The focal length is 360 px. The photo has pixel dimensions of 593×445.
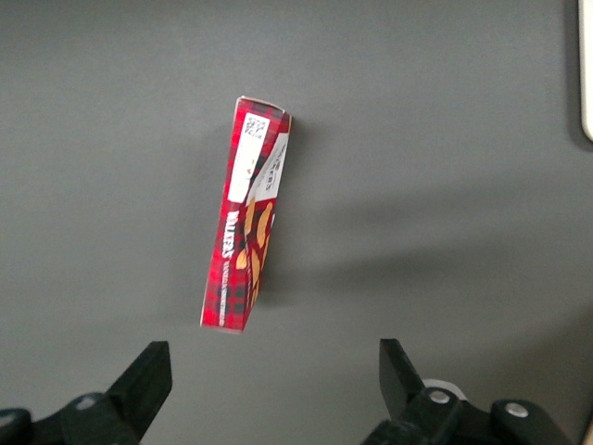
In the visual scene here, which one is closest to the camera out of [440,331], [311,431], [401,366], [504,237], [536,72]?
[401,366]

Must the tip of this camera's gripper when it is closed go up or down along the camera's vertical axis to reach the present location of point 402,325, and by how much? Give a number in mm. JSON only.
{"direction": "down", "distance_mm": 69}

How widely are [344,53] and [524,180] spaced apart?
242mm

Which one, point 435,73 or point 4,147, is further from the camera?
point 4,147

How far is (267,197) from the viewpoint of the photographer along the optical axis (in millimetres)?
387

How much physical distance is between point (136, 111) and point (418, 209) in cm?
33.4

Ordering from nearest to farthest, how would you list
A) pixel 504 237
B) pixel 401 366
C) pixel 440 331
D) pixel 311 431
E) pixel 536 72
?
pixel 401 366 → pixel 536 72 → pixel 504 237 → pixel 440 331 → pixel 311 431

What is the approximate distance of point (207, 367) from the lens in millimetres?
466

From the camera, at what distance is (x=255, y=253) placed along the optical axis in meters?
0.370

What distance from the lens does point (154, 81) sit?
388 mm

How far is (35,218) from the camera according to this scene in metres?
0.429

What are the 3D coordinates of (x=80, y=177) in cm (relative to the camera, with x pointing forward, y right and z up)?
(41.6, -25.5, 5.8)

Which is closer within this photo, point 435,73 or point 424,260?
point 435,73

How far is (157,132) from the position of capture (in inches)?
15.77

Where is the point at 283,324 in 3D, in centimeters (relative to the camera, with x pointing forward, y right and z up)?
(44.7, -2.0, -12.0)

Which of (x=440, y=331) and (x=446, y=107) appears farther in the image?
(x=440, y=331)

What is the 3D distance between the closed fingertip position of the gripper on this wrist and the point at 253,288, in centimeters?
21.7

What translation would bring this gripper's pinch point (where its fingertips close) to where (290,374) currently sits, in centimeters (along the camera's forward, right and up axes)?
(29.9, 0.1, -13.7)

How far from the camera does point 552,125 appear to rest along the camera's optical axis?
0.382 meters

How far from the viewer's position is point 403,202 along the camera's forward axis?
407 millimetres

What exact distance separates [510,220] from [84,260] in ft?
1.663

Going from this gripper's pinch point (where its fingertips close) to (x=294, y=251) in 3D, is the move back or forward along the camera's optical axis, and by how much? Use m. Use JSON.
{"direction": "forward", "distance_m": 0.262}

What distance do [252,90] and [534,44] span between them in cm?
29.4

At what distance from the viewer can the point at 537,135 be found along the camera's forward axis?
15.14 inches

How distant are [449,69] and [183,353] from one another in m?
0.457

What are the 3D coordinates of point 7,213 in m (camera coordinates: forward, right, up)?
(0.429, -0.350, 0.016)

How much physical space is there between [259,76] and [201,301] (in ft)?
0.895
